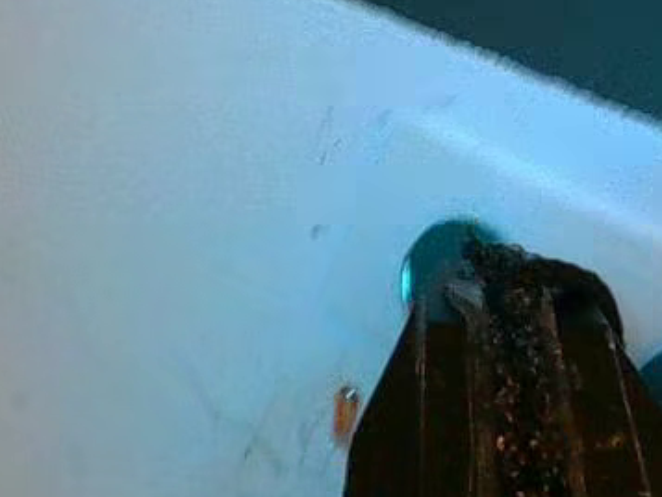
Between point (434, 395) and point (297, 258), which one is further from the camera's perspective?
point (297, 258)

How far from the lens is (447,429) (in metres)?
0.07

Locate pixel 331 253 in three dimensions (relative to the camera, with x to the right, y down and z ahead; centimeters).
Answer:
(0.0, 0.1, 13.6)

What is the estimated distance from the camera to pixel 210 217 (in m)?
0.15

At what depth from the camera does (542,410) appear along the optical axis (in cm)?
7.2

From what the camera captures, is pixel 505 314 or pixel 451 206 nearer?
pixel 505 314

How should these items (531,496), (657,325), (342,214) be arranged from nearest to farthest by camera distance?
(531,496) → (657,325) → (342,214)

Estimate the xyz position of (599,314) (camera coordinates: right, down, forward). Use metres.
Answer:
(0.030, 0.007, 0.083)

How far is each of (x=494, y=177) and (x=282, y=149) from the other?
42 mm

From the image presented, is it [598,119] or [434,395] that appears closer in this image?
[434,395]

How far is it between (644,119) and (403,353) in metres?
0.06

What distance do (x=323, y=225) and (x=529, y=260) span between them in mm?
54

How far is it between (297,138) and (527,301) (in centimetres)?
7.0

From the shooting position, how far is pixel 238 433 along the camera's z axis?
0.467 ft

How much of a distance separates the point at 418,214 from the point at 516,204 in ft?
0.06

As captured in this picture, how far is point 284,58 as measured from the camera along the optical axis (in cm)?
14.4

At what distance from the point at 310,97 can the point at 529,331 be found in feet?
0.25

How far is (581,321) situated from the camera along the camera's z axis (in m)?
0.08

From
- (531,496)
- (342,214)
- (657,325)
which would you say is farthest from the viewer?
(342,214)

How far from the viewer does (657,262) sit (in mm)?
109

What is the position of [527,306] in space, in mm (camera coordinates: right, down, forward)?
(22, 6, 82)

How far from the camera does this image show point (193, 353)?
5.84 inches

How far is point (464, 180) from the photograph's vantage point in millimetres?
125
